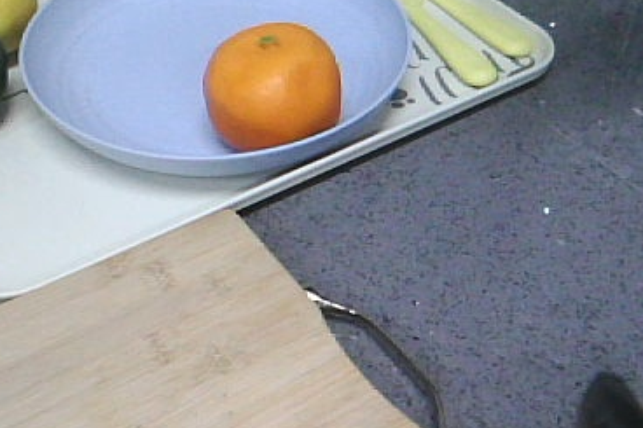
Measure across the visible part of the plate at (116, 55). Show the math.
True span: about 21.8 cm
Opposite edges: (21, 58), (407, 58)
Span in the image = 407 - 21 = 386 px
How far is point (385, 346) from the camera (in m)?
0.39
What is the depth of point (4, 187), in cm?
45.8
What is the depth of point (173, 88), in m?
0.52
